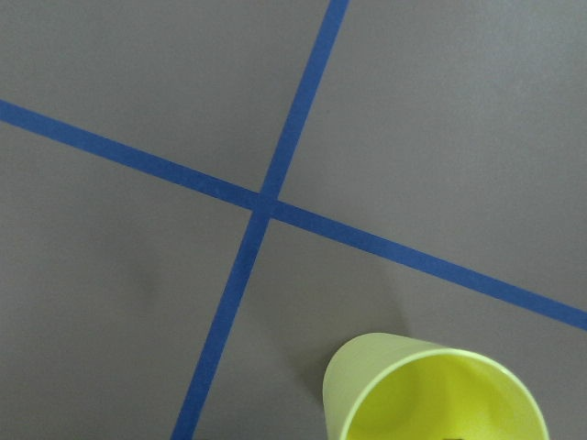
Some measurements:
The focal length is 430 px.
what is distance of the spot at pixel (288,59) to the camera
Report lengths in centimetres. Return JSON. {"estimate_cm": 22.6}
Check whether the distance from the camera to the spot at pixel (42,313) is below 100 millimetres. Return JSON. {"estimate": false}
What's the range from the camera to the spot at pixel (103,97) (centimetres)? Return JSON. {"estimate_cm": 21.5}
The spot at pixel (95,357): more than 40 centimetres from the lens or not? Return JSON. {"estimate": false}
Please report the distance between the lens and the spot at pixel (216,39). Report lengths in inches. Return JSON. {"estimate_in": 8.7}
